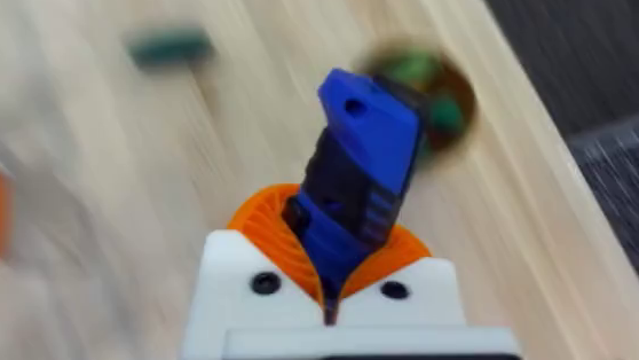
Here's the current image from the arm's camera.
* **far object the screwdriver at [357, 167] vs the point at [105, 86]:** point at [105, 86]
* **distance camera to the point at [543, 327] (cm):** 49.7
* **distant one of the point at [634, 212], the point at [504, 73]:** point at [634, 212]
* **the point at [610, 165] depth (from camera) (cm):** 155.8
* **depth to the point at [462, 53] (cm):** 55.4
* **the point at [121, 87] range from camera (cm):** 46.0
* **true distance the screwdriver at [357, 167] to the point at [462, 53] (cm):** 47.6
